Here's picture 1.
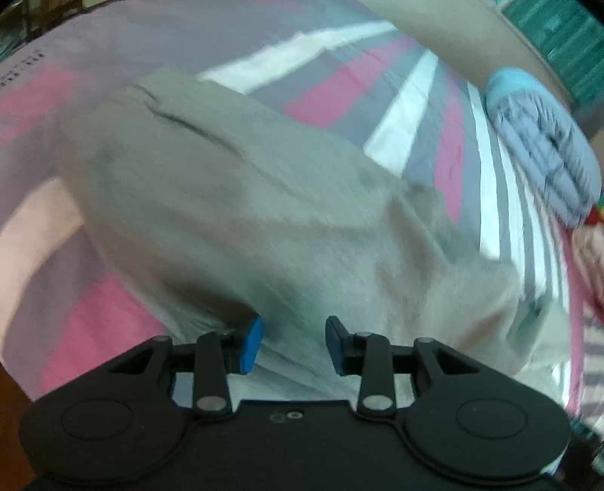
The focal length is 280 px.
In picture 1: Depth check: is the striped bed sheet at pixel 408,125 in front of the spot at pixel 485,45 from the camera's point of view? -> Yes.
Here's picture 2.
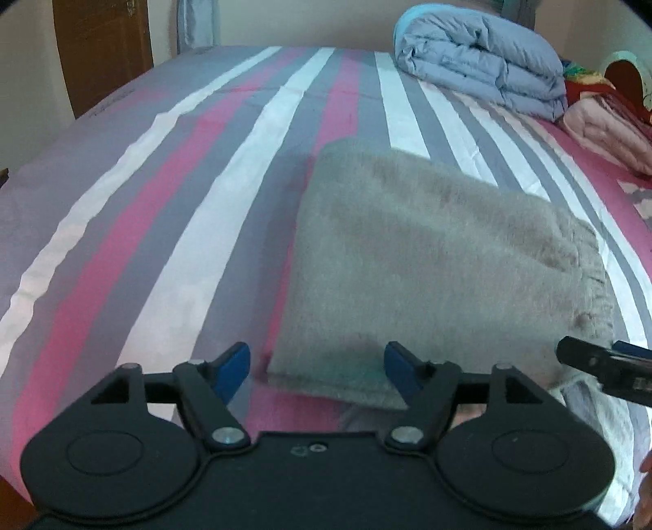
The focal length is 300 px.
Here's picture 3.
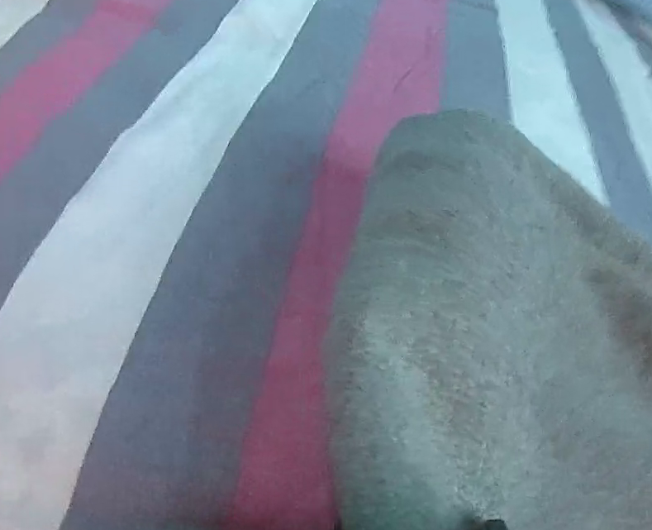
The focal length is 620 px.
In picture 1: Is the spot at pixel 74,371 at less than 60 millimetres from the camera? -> No.
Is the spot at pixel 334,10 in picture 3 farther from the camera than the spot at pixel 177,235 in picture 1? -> Yes.
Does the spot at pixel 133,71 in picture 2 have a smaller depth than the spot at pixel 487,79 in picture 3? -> No.
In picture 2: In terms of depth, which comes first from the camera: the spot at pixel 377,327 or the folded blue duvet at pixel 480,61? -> The spot at pixel 377,327.
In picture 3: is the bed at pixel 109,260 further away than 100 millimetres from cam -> Yes.
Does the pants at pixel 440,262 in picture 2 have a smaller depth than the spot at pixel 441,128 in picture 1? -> Yes.
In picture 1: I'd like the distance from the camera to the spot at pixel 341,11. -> 589 millimetres.
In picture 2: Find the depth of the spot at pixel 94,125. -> 461 millimetres.
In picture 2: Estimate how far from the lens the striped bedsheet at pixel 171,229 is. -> 271 millimetres.
